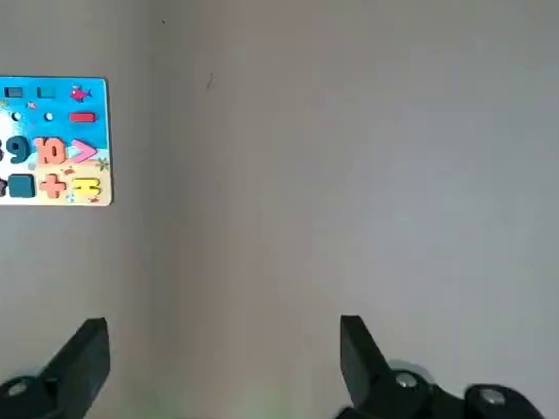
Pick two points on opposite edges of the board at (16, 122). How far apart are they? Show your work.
Physical size: about 17.8 cm
Edges: (15, 203), (17, 76)
Size in pixels = sqrt((17 - 15)^2 + (203 - 76)^2) = 127 px
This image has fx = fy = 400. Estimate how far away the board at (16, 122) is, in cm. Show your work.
Depth = focal length * physical size / size in pixels = 400 * 17.8 / 127 = 56.1 cm
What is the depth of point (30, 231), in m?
0.575
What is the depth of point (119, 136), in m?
0.552
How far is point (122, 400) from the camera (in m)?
0.629
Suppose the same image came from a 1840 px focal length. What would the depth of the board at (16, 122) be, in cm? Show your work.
Depth = focal length * physical size / size in pixels = 1840 * 17.8 / 127 = 257.9 cm
